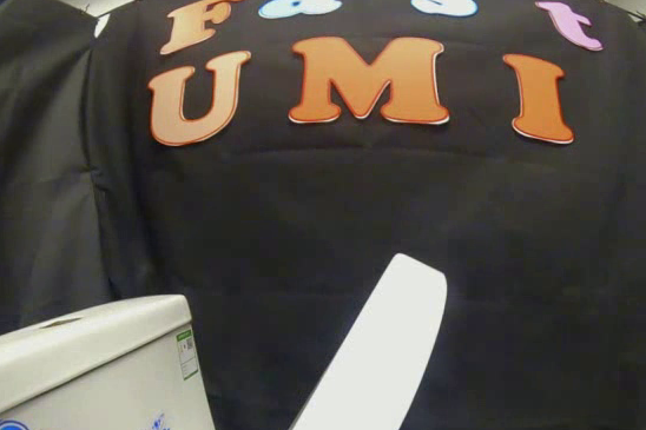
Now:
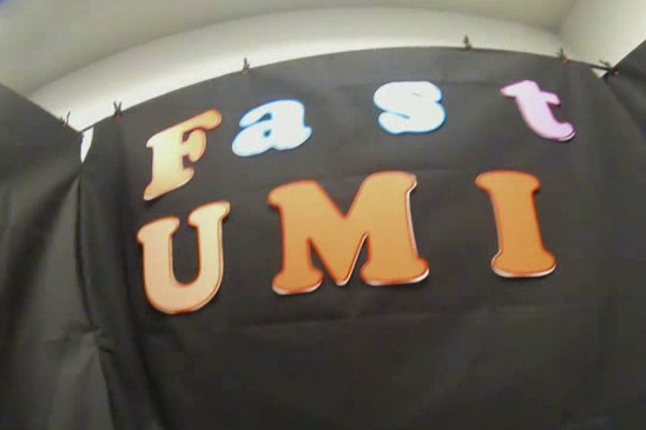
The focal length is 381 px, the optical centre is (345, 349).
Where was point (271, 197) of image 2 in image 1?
[295, 47]
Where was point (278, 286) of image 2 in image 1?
[294, 117]
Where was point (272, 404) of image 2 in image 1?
[275, 234]
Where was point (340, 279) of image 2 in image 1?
[359, 114]
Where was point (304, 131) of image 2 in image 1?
[334, 3]
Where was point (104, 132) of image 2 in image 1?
[122, 15]
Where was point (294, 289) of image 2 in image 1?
[310, 119]
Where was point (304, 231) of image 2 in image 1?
[326, 73]
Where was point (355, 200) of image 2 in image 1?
[381, 54]
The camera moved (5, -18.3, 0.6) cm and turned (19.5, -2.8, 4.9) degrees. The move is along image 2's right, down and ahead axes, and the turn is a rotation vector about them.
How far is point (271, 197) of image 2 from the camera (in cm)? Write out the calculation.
Same point in image 1: (295, 47)
Lens distortion: too large to triangulate
Depth by eye ≈ 107.0 cm
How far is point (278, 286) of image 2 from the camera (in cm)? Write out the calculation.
Same point in image 1: (294, 117)
Lens distortion: too large to triangulate
Depth by eye ≈ 107.0 cm
